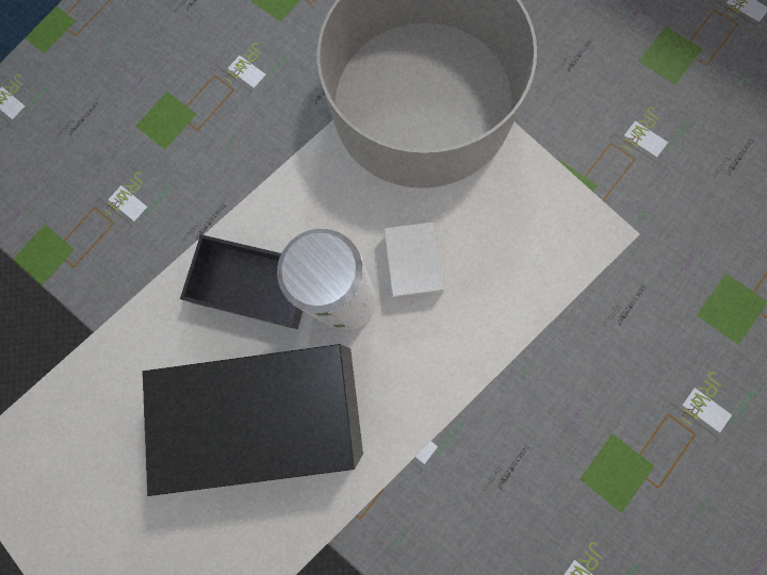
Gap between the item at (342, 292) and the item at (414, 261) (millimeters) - 14 millimetres
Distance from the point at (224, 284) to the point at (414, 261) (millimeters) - 171 millimetres
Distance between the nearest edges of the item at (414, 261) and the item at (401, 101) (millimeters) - 39 millimetres
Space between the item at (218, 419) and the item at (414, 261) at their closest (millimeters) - 55 millimetres
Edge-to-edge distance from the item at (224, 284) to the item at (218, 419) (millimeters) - 23 millimetres
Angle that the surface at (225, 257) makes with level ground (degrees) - 0 deg
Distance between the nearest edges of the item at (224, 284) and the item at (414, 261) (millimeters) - 65 millimetres
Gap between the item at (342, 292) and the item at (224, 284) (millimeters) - 8 millimetres
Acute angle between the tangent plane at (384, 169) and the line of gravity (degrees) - 2 deg
